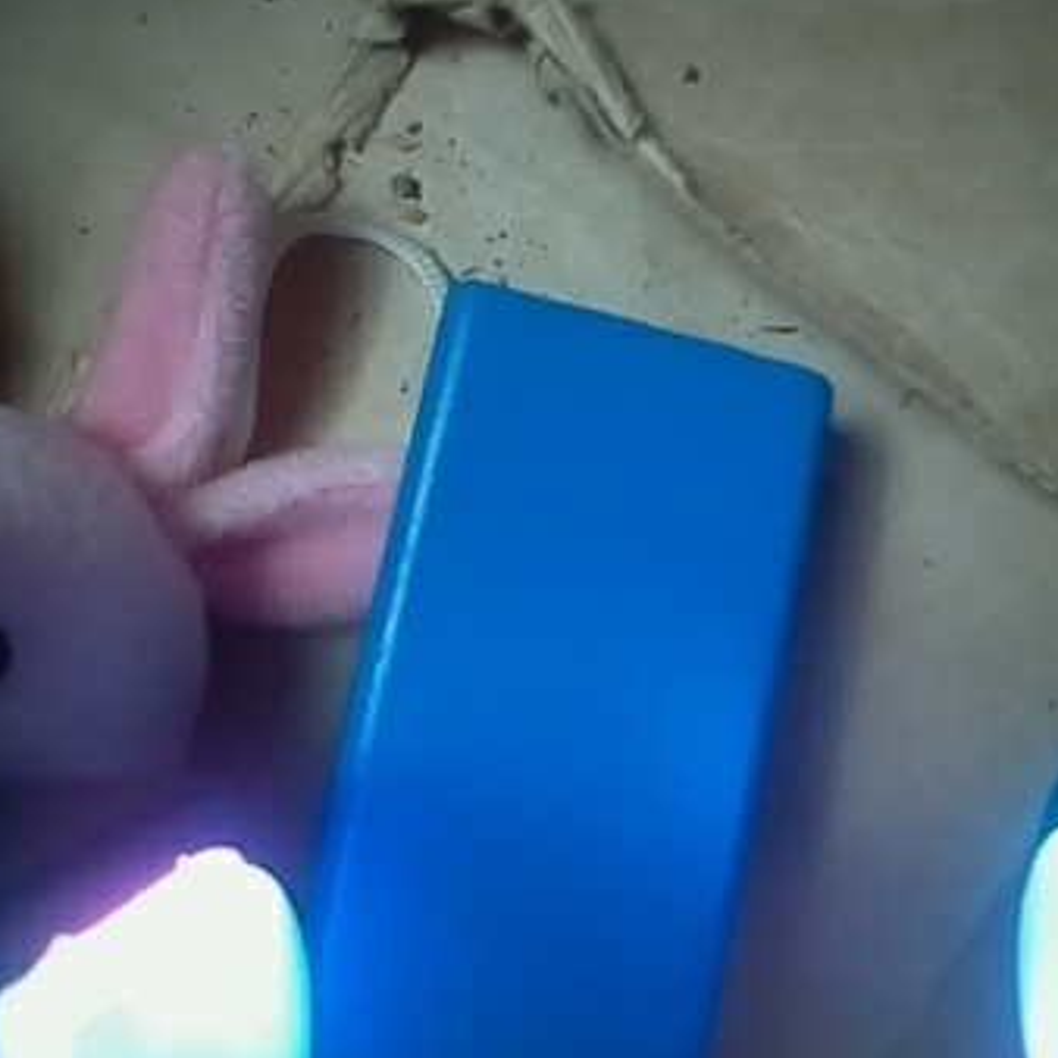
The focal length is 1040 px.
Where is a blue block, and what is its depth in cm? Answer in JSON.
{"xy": [571, 658], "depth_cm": 7.3}
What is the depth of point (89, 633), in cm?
7.5
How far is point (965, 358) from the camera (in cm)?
8.4
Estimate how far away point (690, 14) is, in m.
0.094
